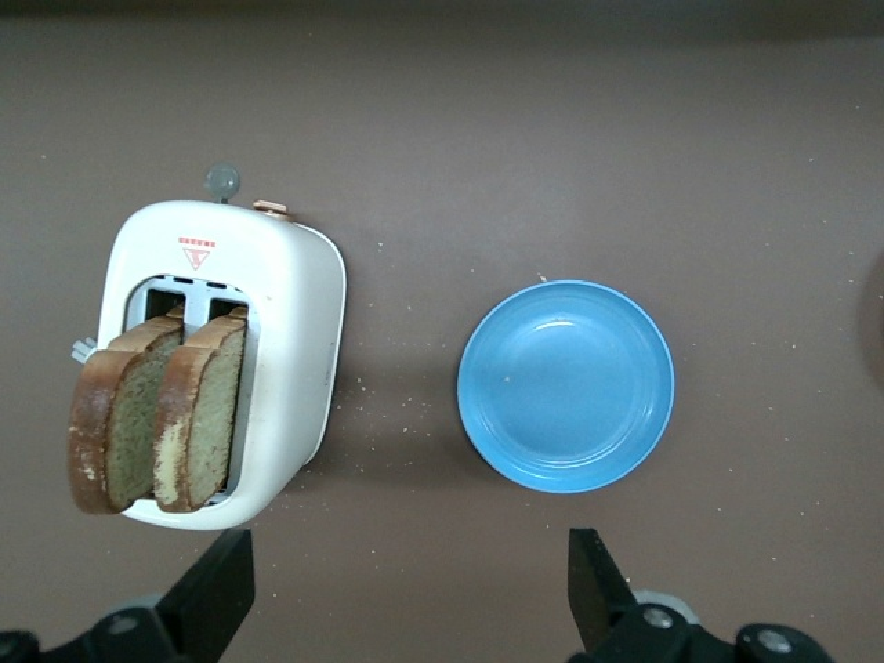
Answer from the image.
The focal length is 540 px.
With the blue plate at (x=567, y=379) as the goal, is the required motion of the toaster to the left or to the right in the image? Right.
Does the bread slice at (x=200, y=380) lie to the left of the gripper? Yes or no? Yes.
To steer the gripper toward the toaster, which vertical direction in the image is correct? Up.
